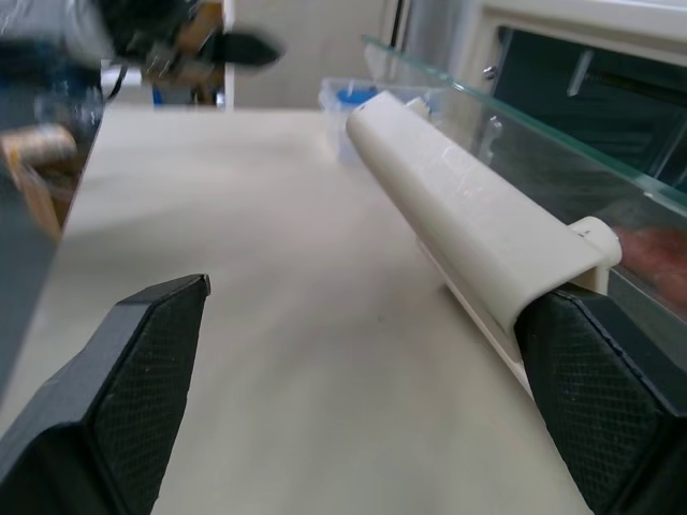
Input: Estimate depth: the handle at pixel (451, 208).
Output: 105 mm.
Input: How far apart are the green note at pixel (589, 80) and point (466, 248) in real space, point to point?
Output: No green note in this image.
